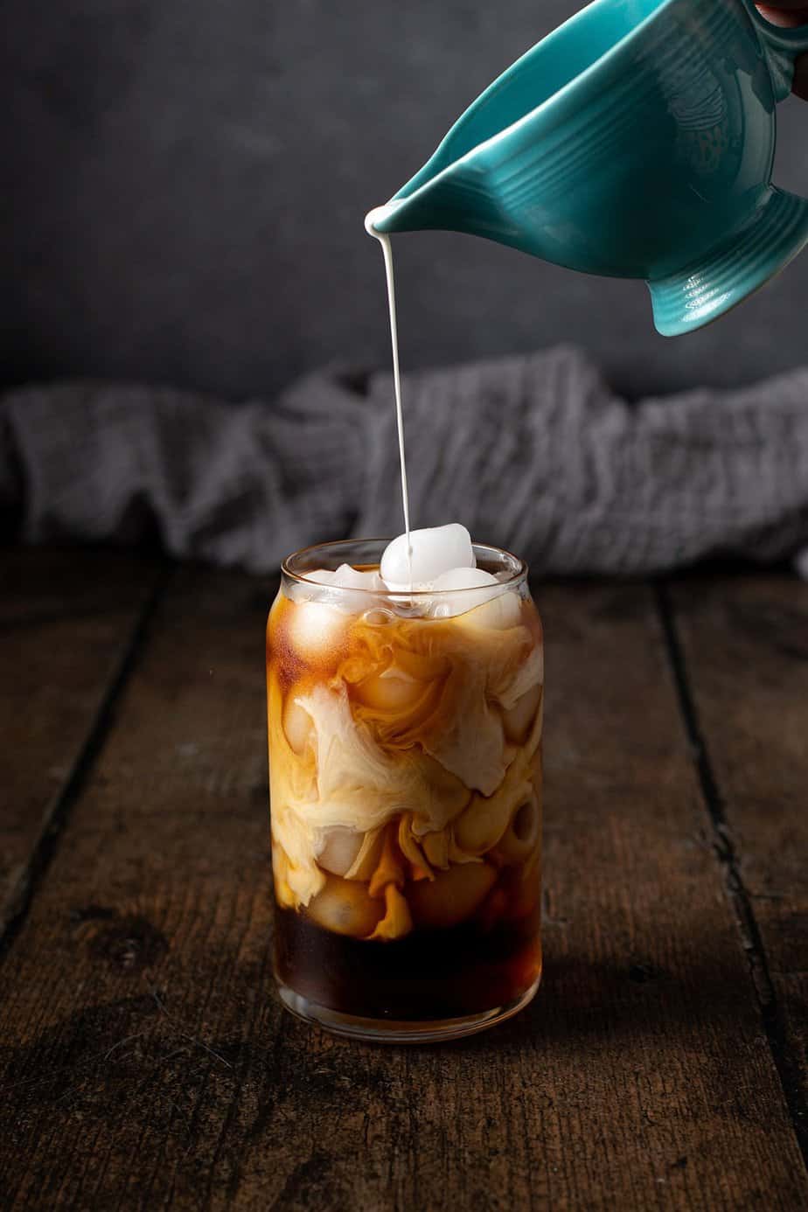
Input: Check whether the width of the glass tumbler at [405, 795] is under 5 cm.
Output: Nope
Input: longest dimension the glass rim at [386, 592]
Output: 6.8 cm
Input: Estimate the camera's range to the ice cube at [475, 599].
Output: 56.8 cm
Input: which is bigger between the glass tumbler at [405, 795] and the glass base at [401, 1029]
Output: The glass tumbler
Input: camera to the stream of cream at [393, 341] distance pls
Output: 60.2 cm
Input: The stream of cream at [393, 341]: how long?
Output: 9.9 cm
